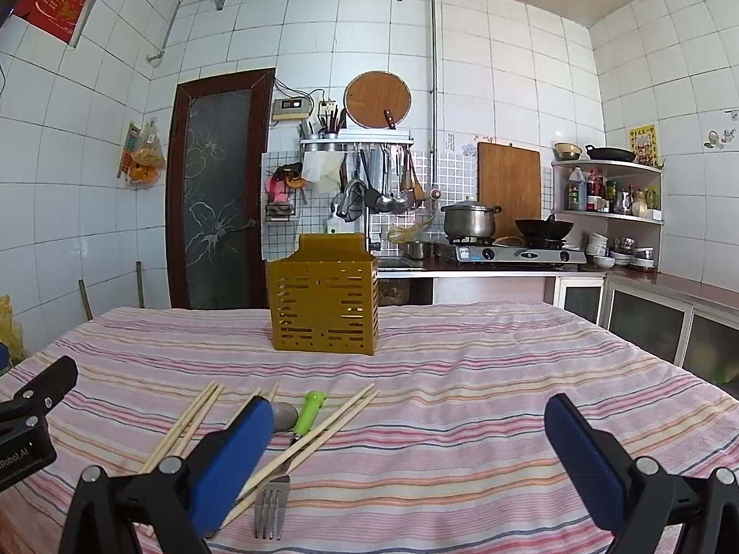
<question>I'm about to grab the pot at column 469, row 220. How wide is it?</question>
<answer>23.0 cm</answer>
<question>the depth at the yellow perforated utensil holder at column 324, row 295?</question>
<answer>44.0 cm</answer>
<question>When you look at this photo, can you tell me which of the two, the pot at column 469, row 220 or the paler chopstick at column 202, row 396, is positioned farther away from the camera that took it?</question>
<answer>the pot</answer>
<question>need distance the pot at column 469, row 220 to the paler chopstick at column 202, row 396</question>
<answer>131.7 cm</answer>
